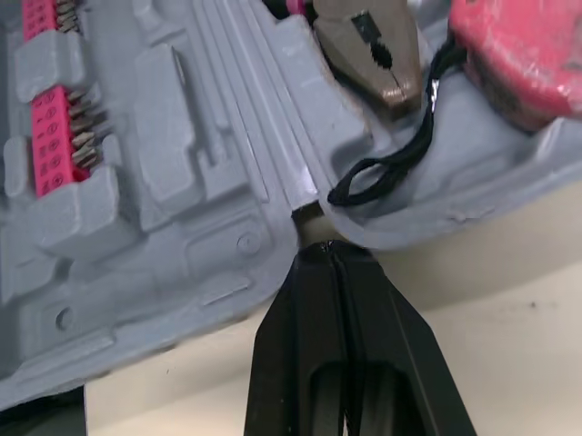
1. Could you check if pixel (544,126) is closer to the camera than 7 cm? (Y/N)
N
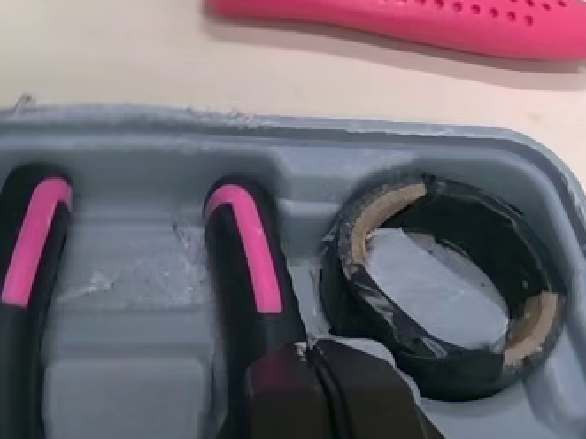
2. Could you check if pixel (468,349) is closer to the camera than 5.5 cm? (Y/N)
N
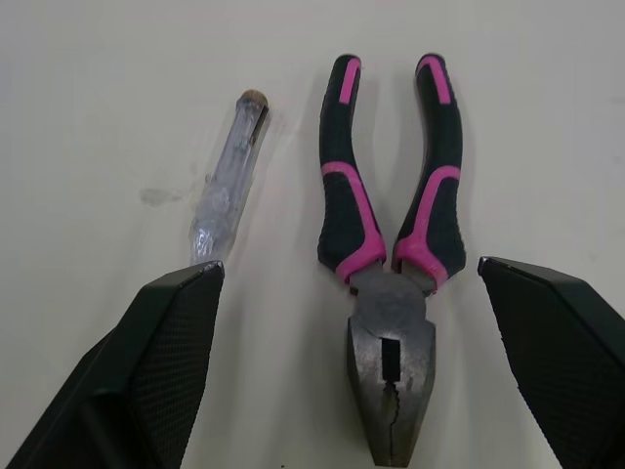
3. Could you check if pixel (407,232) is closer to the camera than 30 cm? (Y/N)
Y
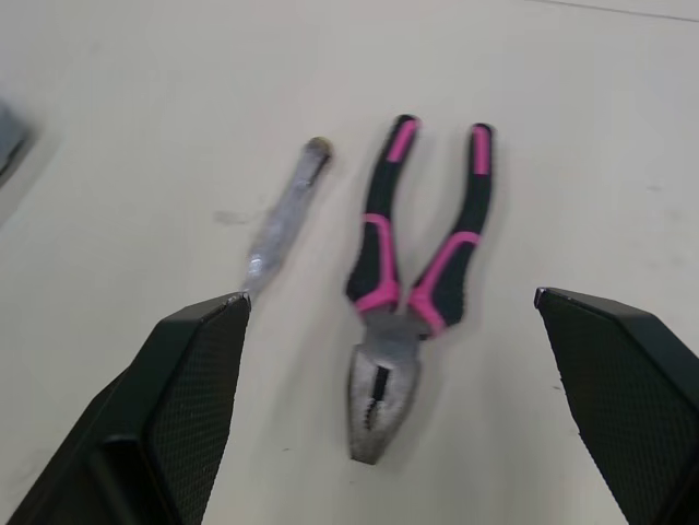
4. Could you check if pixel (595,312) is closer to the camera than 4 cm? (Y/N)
N
